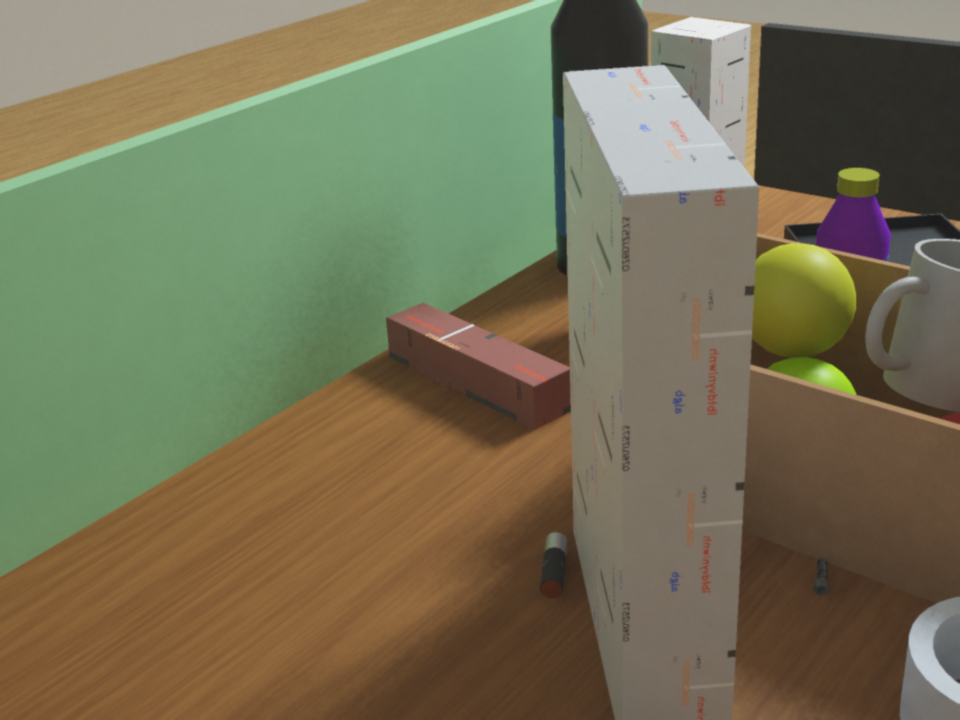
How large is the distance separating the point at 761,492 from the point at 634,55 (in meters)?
0.466

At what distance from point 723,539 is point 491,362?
0.403 m

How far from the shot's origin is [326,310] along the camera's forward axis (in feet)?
3.673

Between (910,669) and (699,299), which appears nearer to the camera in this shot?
(699,299)

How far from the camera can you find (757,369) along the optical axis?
77.1 cm

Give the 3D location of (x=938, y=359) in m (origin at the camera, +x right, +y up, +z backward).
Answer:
(0.286, 0.000, -0.783)

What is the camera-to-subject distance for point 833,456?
75.7cm

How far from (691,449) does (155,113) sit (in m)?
4.761

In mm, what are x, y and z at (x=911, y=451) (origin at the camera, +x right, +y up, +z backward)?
(248, -53, -721)

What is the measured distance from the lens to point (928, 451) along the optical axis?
714mm

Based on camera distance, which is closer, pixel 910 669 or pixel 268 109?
pixel 910 669

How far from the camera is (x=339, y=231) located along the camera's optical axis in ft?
3.635

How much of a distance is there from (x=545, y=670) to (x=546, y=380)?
28.0 cm

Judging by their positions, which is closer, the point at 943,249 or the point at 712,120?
the point at 943,249

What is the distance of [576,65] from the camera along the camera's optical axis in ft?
3.627

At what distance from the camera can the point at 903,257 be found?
1199mm

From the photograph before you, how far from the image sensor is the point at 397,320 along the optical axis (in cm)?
105.1
